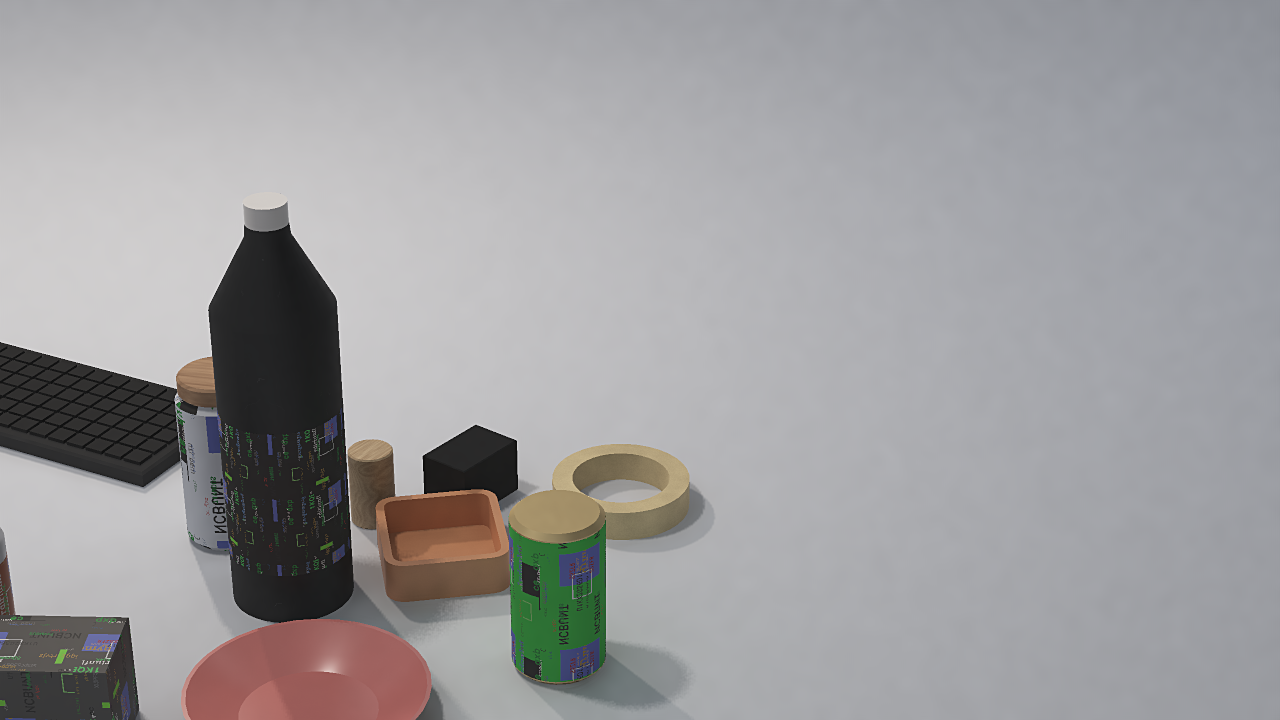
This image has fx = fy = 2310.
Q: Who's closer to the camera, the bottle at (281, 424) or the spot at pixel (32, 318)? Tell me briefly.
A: Should be the bottle at (281, 424).
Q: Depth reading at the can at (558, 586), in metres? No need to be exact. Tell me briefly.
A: Somewhere near 1.6 m.
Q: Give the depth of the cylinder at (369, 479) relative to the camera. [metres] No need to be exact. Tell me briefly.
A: Roughly 1.8 m from the viewpoint.
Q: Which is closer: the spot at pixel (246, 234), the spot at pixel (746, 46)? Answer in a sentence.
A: I'd say the spot at pixel (246, 234).
